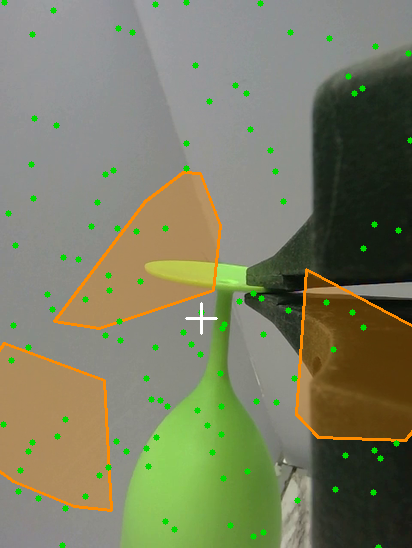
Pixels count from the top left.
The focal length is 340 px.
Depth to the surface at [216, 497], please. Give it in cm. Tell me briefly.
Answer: 13.5 cm.
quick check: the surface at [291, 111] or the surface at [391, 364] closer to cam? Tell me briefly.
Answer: It's the surface at [391, 364].
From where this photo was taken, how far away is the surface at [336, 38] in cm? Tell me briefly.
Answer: About 36.1 cm.
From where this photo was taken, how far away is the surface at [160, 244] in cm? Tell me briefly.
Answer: That's 46.4 cm.
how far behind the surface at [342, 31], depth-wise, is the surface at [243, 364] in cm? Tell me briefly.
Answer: The surface at [243, 364] is 23.1 cm farther back.
